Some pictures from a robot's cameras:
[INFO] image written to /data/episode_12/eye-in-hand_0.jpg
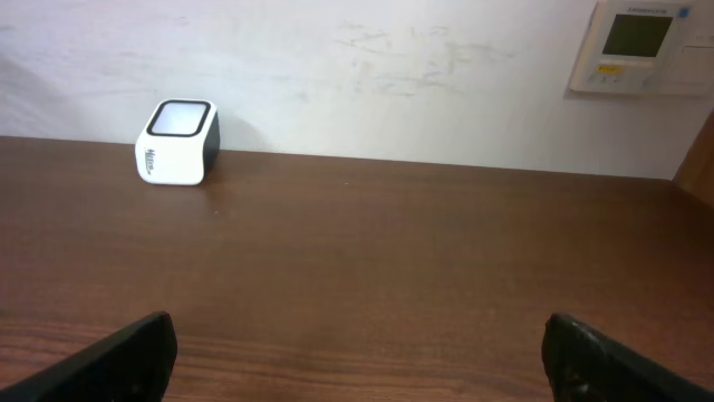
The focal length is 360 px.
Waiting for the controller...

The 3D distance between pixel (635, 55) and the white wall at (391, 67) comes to 0.34 m.
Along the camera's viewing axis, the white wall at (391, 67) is 0.56 m out.
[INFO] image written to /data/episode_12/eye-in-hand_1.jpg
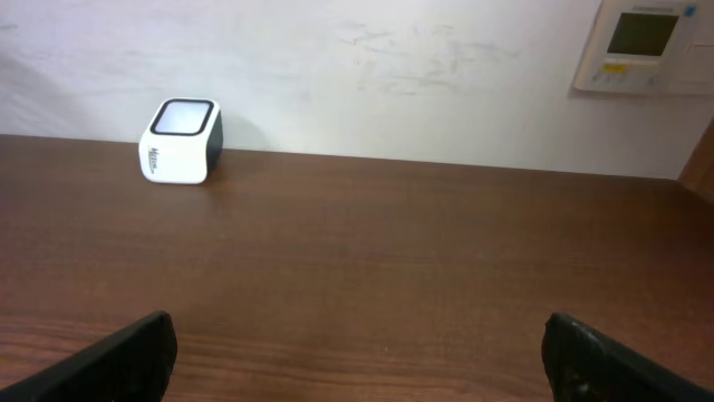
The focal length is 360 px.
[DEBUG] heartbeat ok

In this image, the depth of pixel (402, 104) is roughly 0.58 m.
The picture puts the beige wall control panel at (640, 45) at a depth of 0.49 m.
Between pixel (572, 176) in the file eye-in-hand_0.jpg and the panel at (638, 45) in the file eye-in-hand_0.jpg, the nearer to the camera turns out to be the panel at (638, 45) in the file eye-in-hand_0.jpg.
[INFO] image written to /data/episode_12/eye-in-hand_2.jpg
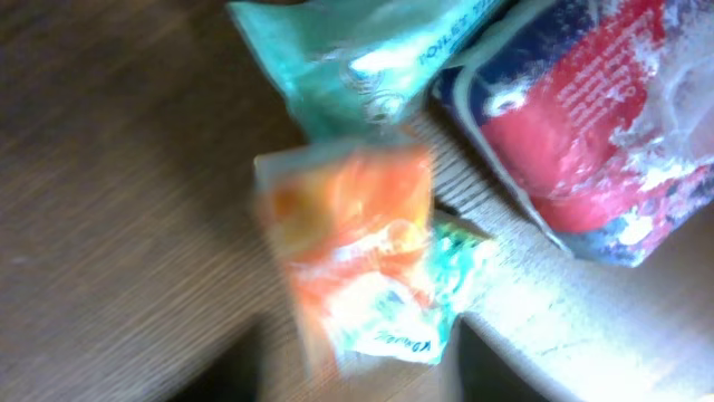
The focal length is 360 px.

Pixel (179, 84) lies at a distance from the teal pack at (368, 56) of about 0.07 m.
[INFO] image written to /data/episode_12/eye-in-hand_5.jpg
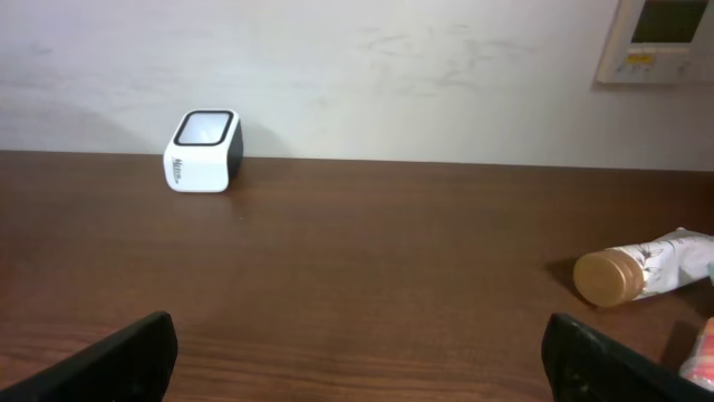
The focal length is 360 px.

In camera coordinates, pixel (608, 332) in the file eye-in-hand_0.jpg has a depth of 0.32 m.
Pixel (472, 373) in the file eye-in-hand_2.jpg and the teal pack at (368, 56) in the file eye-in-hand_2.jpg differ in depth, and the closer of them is pixel (472, 373) in the file eye-in-hand_2.jpg.
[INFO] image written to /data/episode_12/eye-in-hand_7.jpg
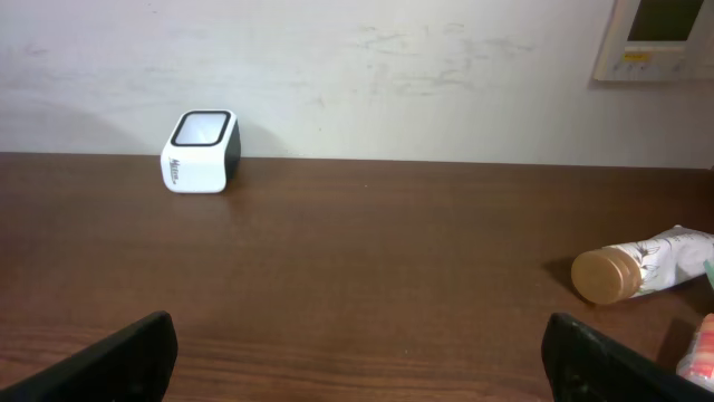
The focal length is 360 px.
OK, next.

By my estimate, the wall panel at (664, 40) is 0.50 m from the camera.
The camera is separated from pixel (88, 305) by 0.33 m.
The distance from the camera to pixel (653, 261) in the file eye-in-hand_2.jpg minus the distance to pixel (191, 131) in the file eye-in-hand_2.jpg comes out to 0.12 m.
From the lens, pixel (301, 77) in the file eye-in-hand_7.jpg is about 0.58 m away.
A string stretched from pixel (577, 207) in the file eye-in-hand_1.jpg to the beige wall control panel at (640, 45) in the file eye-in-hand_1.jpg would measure 0.24 m.
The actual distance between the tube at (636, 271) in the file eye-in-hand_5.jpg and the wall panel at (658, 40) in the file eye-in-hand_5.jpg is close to 0.38 m.
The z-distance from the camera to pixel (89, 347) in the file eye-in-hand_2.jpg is 0.16 m.
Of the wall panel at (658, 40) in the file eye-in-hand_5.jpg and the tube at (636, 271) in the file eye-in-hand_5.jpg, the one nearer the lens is the tube.
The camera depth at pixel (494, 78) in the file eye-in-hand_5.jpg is 0.56 m.
